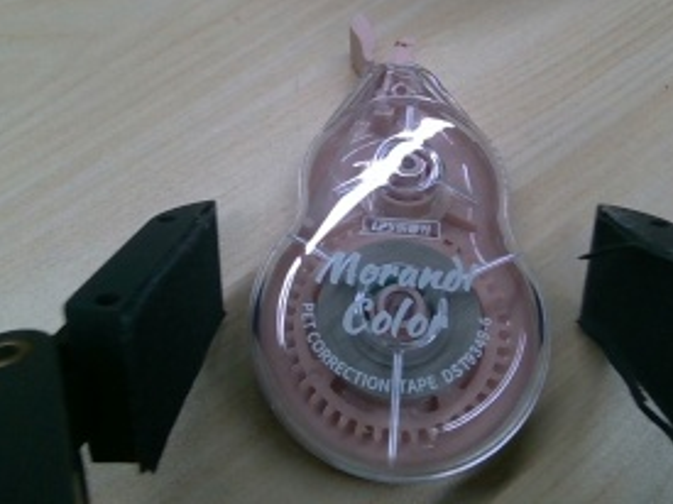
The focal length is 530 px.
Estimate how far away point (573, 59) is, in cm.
13.5
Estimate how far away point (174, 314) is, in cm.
7.2
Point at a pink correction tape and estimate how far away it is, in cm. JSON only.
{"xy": [402, 336], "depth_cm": 8.4}
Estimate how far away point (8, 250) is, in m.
0.11
